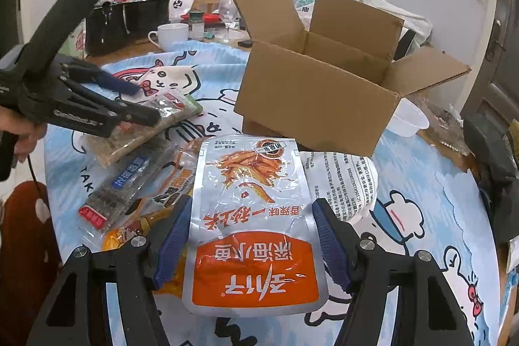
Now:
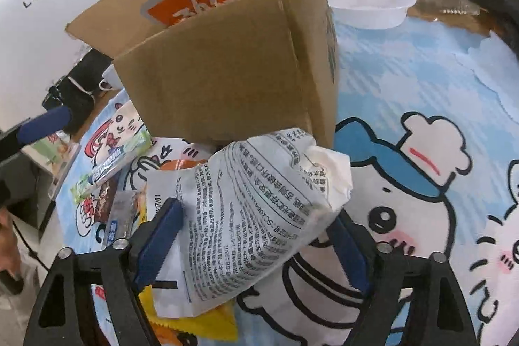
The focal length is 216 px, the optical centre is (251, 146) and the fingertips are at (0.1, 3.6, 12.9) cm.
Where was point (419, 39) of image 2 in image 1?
[416, 153]
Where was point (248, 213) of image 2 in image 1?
[336, 195]
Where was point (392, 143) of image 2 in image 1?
[382, 202]
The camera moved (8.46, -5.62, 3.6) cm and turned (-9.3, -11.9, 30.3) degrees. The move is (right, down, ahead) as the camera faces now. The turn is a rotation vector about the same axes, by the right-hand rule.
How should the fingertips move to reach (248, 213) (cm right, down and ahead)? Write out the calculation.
Match in image 1: (336, 195)
Lens distortion: too large to triangulate
Depth ≈ 8.5 cm
Right of the camera ≈ -0.1 cm
Down from the camera ≈ 2.8 cm
Offset = (right, down, depth) − fingertips = (-0.1, 2.8, 8.5) − (0.1, 3.6, 12.9) = (-0.2, -0.8, -4.4) cm
Is that point where the fingertips would close? no
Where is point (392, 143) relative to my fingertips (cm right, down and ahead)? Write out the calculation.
Match in image 1: (382, 202)
Lens distortion: noticeable, but triangulation still works here
With the camera's turn undone = (382, 202) rotated by (9.3, 11.9, -30.3) degrees = (455, 75)
Shift in y = 75 − 143 = -68 px
Pixels from centre = 75 − 146 = -71 px
Depth = (focal length × move down − pixels from centre × move ahead) ÷ shift = (216 × (-5.62) − (-71) × 3.6) ÷ (-68) = (-1213.92 − (-255.6)) ÷ (-68) = -958.32 ÷ (-68) = 14.1 cm
Right of the camera ≈ 11.0 cm
Down from the camera ≈ -0.2 cm
Offset = (right, down, depth) − fingertips = (11.0, -0.2, 14.1) − (0.1, 3.6, 12.9) = (10.9, -3.8, 1.2) cm
Is that point where the fingertips would close? no
